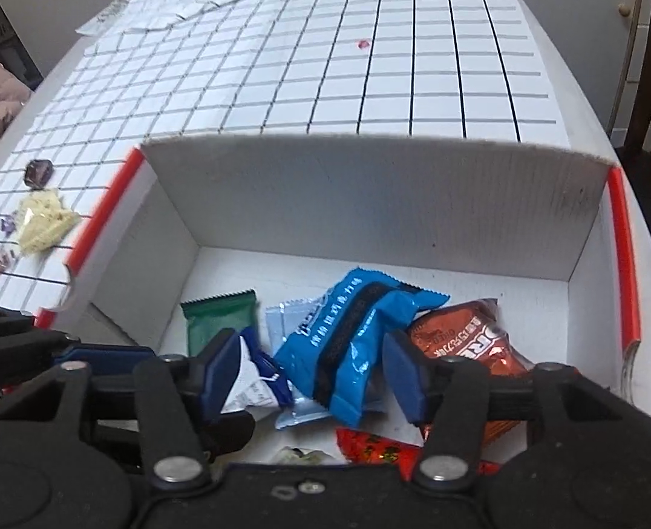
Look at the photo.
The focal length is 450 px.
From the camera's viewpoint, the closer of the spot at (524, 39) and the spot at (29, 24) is the spot at (524, 39).
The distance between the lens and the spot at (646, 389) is 0.219 m.
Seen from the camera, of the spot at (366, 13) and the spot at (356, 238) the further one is the spot at (366, 13).
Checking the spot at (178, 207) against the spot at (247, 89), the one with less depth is the spot at (178, 207).
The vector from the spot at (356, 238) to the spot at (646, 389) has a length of 0.216 m.
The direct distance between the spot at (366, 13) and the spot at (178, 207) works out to 0.393 m.
